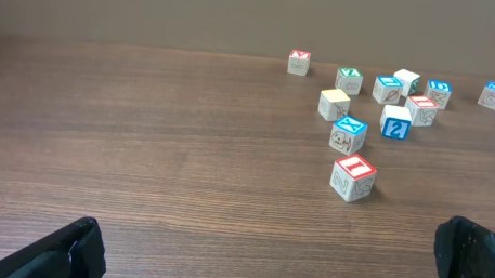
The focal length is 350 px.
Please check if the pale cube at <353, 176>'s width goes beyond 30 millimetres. yes
